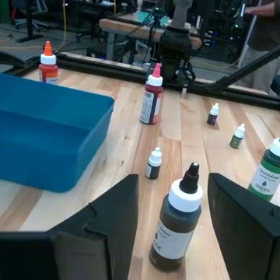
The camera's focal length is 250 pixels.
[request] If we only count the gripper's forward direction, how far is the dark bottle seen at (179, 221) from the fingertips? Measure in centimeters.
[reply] 8.1 centimeters
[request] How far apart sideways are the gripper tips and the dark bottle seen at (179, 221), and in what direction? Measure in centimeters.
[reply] 1.2 centimeters right
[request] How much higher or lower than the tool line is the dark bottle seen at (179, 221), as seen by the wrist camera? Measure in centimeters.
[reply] 8.1 centimeters down
